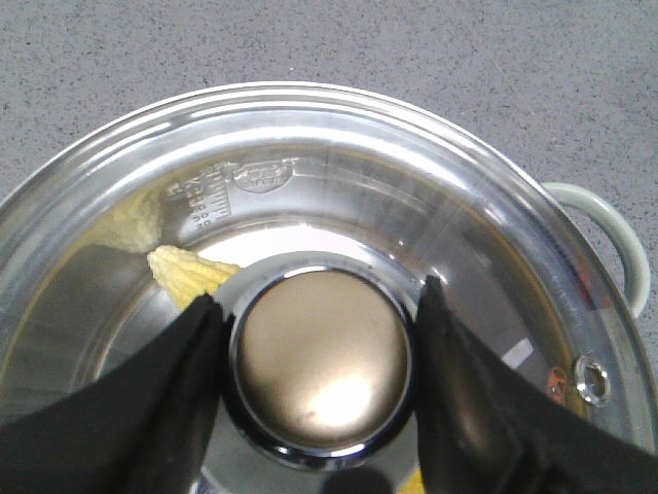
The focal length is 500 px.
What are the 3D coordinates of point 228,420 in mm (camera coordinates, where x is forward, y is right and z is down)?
(110, -22, 43)

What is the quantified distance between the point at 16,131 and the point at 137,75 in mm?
90

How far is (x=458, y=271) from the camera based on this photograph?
0.752 feet

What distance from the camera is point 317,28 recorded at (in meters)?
0.414

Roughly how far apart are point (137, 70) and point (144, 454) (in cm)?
36.1

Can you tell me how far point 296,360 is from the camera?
0.105 meters

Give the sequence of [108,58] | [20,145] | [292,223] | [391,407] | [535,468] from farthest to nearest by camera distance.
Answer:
[108,58] > [20,145] > [292,223] > [391,407] > [535,468]

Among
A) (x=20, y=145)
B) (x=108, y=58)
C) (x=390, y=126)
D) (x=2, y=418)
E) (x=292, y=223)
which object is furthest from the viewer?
(x=108, y=58)

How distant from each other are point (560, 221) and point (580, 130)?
23.6 cm

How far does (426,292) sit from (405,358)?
17 millimetres

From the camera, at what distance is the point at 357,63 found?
1.322 feet

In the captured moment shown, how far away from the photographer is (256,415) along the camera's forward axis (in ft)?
0.334

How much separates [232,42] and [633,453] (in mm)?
392

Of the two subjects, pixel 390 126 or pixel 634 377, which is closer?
pixel 634 377

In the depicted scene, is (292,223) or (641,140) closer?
(292,223)

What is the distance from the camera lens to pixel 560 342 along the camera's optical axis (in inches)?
7.58

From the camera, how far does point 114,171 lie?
0.199 metres

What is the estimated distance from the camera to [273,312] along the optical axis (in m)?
0.109

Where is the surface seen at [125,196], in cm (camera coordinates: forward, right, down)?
(20.5, -8.3, -1.1)

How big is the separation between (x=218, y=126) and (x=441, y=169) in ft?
0.310

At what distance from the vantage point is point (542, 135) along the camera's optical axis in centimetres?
39.0

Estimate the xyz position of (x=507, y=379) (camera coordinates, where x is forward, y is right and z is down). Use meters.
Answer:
(0.085, 0.030, 0.026)

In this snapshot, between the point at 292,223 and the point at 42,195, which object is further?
the point at 292,223
